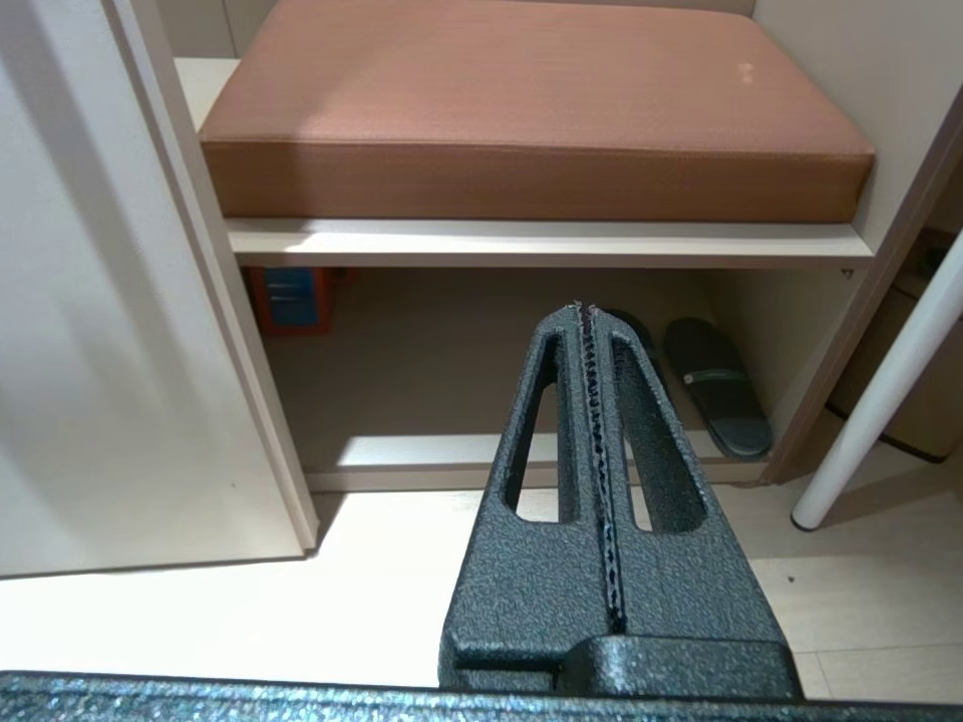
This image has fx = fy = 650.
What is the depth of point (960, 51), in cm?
56.8
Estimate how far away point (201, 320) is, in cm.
57.6
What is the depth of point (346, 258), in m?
0.658
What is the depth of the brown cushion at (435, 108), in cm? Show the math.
Real size: about 68.3 cm
Opposite edges: (213, 106), (842, 113)
Apparent size = sqrt((842 - 213)^2 + (113 - 106)^2) = 629 px
Depth = focal length * real size / apparent size = 650 * 68.3 / 629 = 70.6 cm
